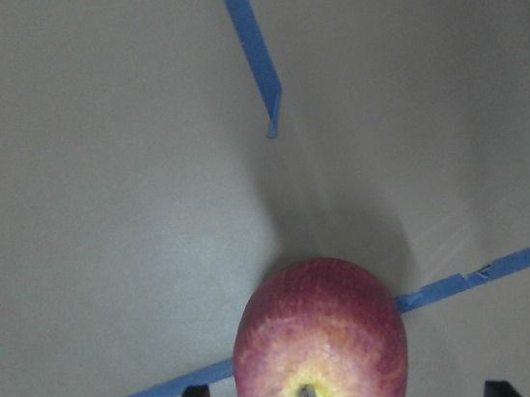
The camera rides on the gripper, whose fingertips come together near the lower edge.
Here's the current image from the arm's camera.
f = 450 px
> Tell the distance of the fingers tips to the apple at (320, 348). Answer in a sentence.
Measured at the fingertips, my distance to the apple at (320, 348) is 1.9 centimeters.
